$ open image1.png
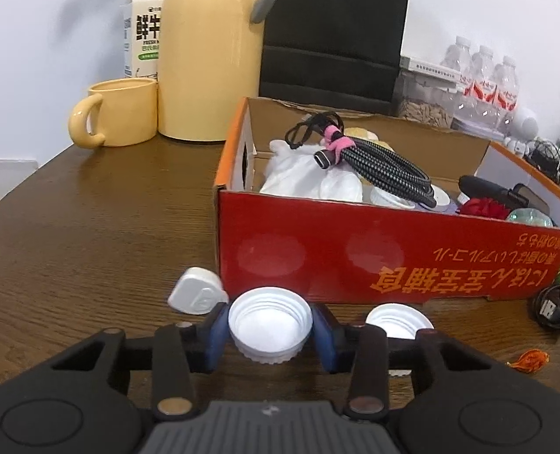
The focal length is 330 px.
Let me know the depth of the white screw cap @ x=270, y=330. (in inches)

5.4

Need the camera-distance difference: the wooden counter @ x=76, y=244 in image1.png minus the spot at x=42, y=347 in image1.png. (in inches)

2.9

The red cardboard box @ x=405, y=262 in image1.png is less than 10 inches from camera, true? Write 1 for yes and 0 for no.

1

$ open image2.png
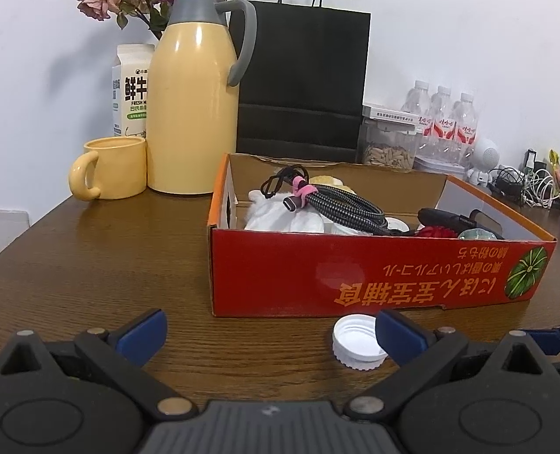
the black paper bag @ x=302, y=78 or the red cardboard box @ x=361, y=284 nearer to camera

red cardboard box

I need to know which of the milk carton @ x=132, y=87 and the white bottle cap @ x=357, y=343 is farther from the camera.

milk carton

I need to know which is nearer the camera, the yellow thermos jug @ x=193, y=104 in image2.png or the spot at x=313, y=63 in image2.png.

yellow thermos jug @ x=193, y=104 in image2.png

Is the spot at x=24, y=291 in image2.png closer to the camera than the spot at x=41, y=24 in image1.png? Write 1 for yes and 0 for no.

1

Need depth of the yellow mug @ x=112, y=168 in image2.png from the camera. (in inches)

15.8

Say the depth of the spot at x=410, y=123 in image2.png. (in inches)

21.0

